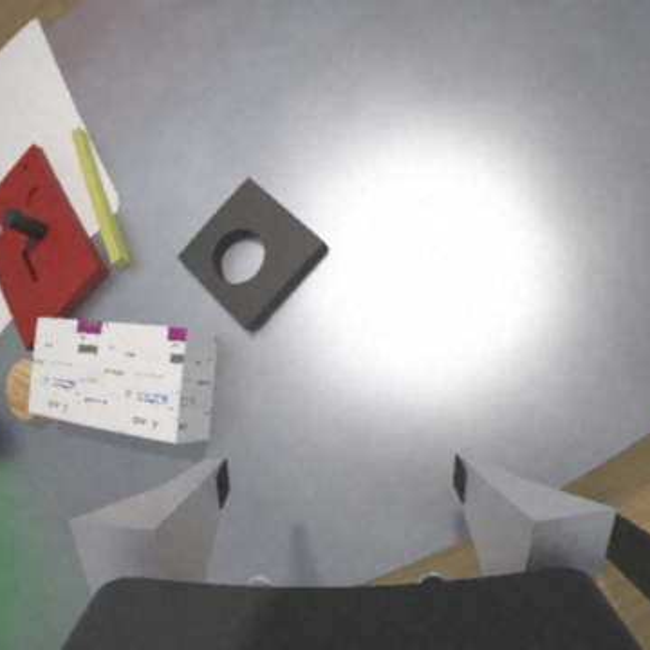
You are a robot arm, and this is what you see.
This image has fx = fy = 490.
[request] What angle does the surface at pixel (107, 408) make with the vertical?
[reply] 90 degrees
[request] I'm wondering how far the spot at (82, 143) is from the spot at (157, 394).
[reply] 22.3cm
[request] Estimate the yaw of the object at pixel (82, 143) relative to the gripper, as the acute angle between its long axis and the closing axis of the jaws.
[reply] 62 degrees
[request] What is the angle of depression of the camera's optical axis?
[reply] 74 degrees
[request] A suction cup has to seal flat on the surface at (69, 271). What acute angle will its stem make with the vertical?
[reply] 0 degrees
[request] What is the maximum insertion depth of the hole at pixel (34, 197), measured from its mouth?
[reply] 0.3cm
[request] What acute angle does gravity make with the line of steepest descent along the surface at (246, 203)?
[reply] 90 degrees
